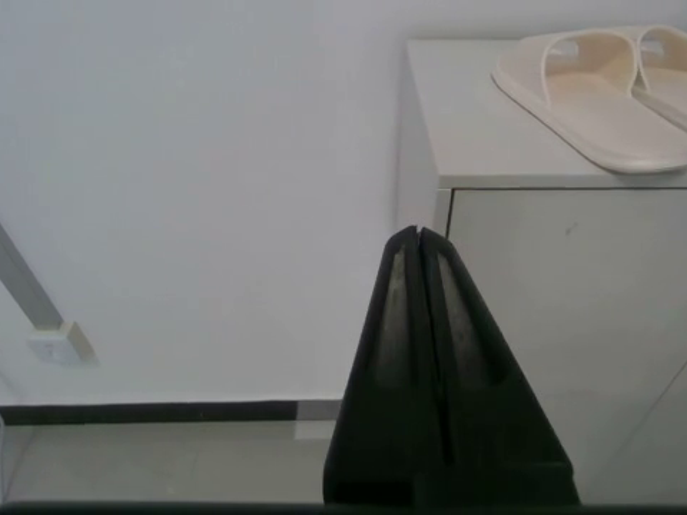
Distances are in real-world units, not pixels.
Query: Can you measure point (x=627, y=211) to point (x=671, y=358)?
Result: Just about 19.3 cm.
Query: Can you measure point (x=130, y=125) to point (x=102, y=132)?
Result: Just about 3.4 cm.
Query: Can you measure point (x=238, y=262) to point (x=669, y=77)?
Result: Just about 51.2 cm.
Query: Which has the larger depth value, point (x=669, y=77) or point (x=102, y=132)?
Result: The more distant is point (x=102, y=132).
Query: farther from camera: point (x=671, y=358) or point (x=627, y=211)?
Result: Point (x=671, y=358) is the farther one.
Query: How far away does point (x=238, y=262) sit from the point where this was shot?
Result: About 63.8 cm from the camera.
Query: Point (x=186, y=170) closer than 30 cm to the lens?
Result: No.
